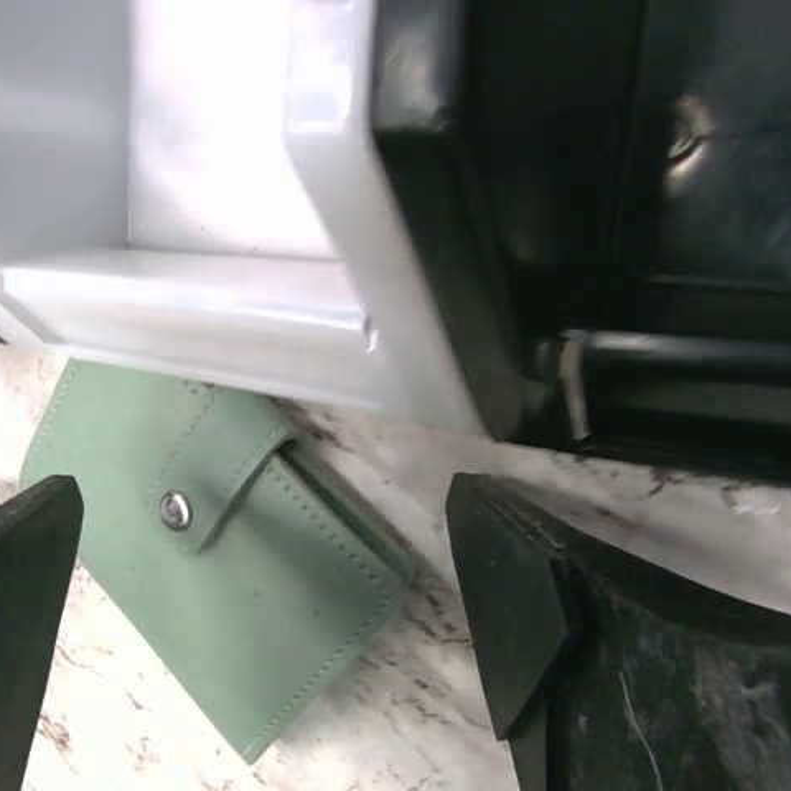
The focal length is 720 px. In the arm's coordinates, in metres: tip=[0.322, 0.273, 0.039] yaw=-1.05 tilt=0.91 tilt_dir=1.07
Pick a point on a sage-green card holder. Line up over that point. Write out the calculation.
Sage-green card holder: at (238, 552)
Where the gripper would land: (294, 477)
Error right in the image ≈ -0.015 m
Error up in the image ≈ -0.019 m
Image right, in the arm's axes = (cos(yaw), sin(yaw)) = (cos(-1.05), sin(-1.05)) = (0.498, -0.867)
Image up, in the arm's axes = (-sin(yaw), cos(yaw)) = (0.867, 0.498)
Move = error right * image right + error up * image up = -0.015 * (0.498, -0.867) + (-0.019) * (0.867, 0.498) = (-0.024, 0.004) m
Target = tip + move = (0.322, 0.273) + (-0.024, 0.004) = (0.298, 0.277) m
Distance to move = sqrt((-0.024)^2 + 0.004^2) = 0.024 m
Lined up already (within 0.02 m)? 0.024 >= 0.02, so no
